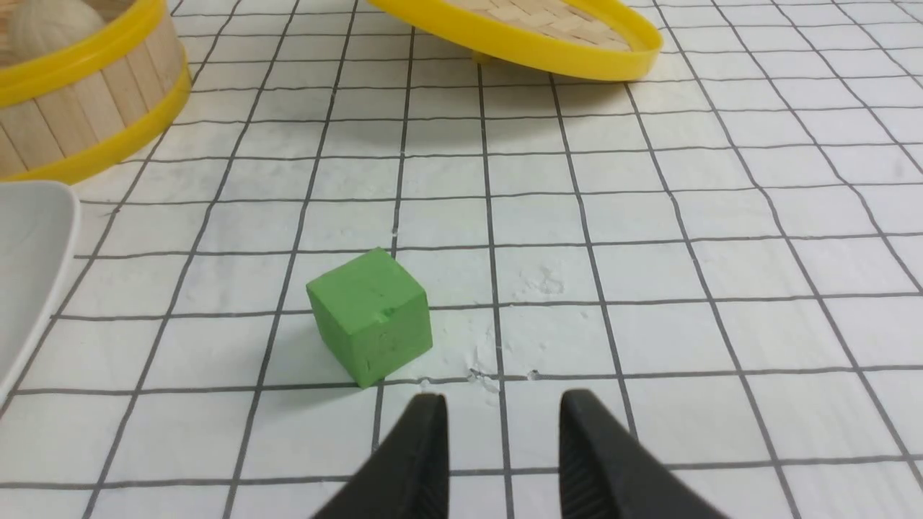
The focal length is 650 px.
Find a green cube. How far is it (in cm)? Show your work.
Pixel: (370, 305)
Opposite edges: (343, 264), (403, 365)
Apparent span = √((403 − 343)² + (365 − 264)²) = 117 px
Physical span ≈ 4.6 cm
Depth = focal length × physical span ÷ apparent span = 650 × 4.6 ÷ 117 = 25.6 cm
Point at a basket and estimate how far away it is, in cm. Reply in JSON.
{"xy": [91, 98], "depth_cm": 34.8}
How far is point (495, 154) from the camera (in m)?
0.375
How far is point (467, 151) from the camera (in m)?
0.377
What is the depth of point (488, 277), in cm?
30.2
